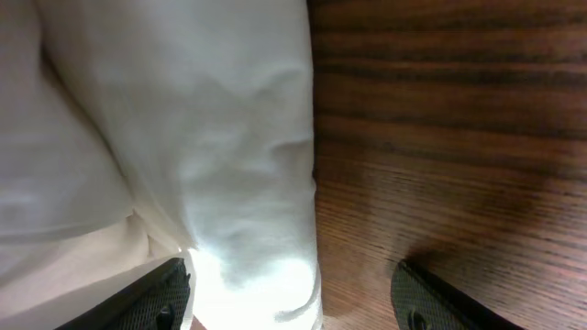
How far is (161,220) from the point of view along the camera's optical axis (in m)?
0.10

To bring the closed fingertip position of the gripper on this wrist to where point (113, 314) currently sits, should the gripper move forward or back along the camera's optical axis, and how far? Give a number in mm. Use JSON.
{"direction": "back", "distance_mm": 36}

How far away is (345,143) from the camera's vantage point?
88mm

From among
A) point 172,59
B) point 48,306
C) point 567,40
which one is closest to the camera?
point 567,40

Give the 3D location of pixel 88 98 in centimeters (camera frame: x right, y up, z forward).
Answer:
(-5.9, 1.9, 8.7)

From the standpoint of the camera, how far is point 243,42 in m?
0.07

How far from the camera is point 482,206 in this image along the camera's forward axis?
72 millimetres

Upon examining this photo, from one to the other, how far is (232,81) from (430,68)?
47 mm

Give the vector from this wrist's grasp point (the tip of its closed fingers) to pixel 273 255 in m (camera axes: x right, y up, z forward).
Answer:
(-0.006, 0.004, 0.006)

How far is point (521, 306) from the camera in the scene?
0.254 ft

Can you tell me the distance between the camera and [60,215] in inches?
3.42

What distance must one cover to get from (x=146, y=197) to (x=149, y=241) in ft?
0.10

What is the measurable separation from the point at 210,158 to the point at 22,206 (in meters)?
0.05

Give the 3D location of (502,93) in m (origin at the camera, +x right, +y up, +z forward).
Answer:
(0.043, 0.014, 0.061)

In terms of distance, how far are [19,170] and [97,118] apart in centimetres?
2.4

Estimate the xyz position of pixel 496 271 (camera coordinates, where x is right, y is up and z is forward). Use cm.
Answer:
(5.4, -2.8, 7.7)

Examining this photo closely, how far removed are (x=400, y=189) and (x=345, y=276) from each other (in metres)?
0.05

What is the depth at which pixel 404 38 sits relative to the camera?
6.7cm

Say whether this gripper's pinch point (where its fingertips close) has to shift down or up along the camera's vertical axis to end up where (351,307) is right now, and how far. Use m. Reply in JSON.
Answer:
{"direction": "down", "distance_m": 0.023}

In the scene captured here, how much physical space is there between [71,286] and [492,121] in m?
0.14

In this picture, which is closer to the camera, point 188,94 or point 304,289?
point 188,94

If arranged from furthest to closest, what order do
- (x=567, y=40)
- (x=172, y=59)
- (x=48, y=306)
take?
1. (x=48, y=306)
2. (x=172, y=59)
3. (x=567, y=40)

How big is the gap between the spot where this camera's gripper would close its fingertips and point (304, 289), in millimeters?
19

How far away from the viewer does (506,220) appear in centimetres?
7.1

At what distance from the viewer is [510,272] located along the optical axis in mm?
75

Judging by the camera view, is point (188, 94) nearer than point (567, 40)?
No
